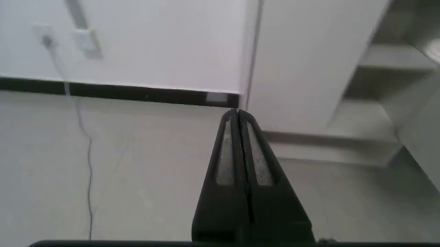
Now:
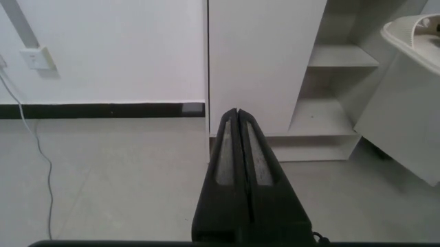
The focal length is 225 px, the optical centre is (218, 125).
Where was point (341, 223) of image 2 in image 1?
[371, 231]
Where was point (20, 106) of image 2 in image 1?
[66, 83]
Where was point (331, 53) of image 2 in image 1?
[382, 52]
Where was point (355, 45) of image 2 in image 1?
[412, 46]
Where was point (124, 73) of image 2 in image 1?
[163, 58]
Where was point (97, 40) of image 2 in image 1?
[142, 25]
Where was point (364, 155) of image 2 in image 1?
[402, 164]
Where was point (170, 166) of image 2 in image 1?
[200, 153]
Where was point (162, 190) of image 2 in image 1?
[191, 176]
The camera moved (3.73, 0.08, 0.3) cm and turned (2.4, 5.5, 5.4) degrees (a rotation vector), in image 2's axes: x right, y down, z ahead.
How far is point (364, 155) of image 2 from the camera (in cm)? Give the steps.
Same point in image 1: (402, 164)
Lens distortion: small
Without the rotation = (402, 164) rotated by (-2.4, -5.5, -5.4) degrees = (373, 155)
Parallax in x = 373 - 364 = 9 px, too small to triangulate
Estimated depth: about 81.7 cm
